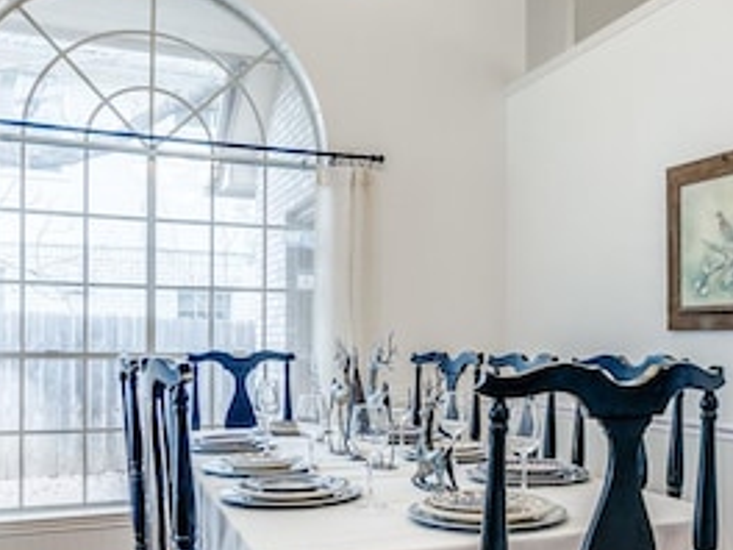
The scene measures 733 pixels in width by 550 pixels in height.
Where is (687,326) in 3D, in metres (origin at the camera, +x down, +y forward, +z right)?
(0.23, 3.36, 1.39)

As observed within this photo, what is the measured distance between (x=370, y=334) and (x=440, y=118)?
52.5 inches

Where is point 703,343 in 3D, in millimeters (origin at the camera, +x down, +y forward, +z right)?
(292, 3291, 1442)

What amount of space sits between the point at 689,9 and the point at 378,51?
176 cm

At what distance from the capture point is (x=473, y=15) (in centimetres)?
482

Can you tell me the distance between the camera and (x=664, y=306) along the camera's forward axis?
11.5ft

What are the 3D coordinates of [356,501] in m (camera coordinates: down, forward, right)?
(0.53, 1.85, -0.02)

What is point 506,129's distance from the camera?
4.86 m

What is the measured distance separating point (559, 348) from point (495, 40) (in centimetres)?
191

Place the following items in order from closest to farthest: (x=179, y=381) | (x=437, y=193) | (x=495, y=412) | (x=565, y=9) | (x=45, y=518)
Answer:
1. (x=495, y=412)
2. (x=179, y=381)
3. (x=45, y=518)
4. (x=437, y=193)
5. (x=565, y=9)

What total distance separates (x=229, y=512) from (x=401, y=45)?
11.4 feet

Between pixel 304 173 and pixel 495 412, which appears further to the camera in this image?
pixel 304 173

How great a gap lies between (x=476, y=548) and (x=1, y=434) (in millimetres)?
3208

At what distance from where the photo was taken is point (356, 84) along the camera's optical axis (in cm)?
454

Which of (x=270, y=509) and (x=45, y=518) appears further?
(x=45, y=518)

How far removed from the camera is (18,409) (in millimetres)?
4035

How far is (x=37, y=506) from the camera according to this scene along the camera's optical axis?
4028mm

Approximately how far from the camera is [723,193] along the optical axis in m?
3.19

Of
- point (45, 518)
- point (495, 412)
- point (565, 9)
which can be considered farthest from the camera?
point (565, 9)

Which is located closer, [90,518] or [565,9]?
[90,518]

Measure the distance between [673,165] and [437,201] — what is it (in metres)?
1.51

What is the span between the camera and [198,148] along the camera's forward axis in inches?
171

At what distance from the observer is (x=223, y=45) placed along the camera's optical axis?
4.48m
